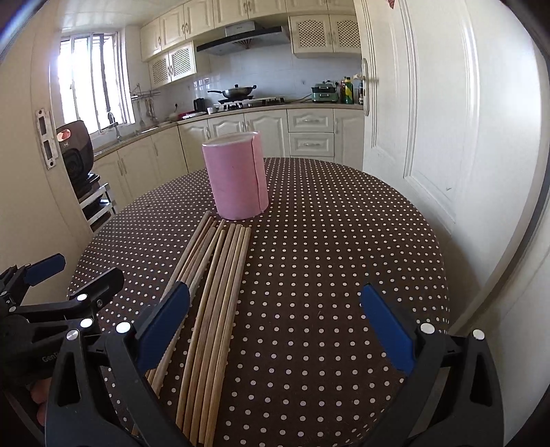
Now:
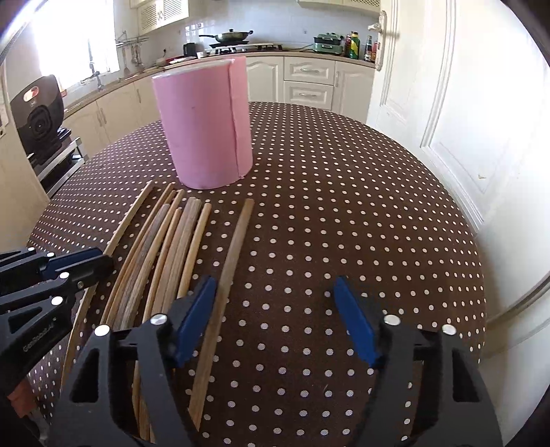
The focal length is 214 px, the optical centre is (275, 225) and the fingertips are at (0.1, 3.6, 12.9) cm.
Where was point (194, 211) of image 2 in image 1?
[239, 233]
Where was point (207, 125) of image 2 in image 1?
[242, 177]
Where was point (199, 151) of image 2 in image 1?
[236, 194]
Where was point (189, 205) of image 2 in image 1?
[233, 229]
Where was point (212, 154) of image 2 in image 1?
[244, 196]
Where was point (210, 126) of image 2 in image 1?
[243, 178]
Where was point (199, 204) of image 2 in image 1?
[242, 227]
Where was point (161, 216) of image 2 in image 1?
[209, 237]
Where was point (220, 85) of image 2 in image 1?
[248, 153]
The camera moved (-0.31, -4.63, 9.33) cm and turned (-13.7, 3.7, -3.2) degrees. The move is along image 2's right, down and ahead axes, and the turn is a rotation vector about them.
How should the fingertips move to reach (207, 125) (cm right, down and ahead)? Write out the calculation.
Same point in image 1: (242, 177)
Lens distortion: too large to triangulate
Depth ≈ 14.2 cm
Right of the camera ≈ -5.1 cm
Down from the camera ≈ -7.5 cm
From the fingertips = (right, down, depth) - fingertips = (-5.1, -7.5, 14.2) - (0.1, 3.6, 12.9) = (-5.2, -11.1, 1.3) cm
Between the fingers? no
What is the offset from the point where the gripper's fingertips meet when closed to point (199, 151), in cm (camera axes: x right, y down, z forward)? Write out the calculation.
Same point in image 1: (236, 194)
Lens distortion: too large to triangulate
Depth ≈ 15.8 cm
Right of the camera ≈ -6.1 cm
Down from the camera ≈ -6.0 cm
From the fingertips = (right, down, depth) - fingertips = (-6.1, -6.0, 15.8) - (0.1, 3.6, 12.9) = (-6.2, -9.6, 2.9) cm
Between the fingers? no
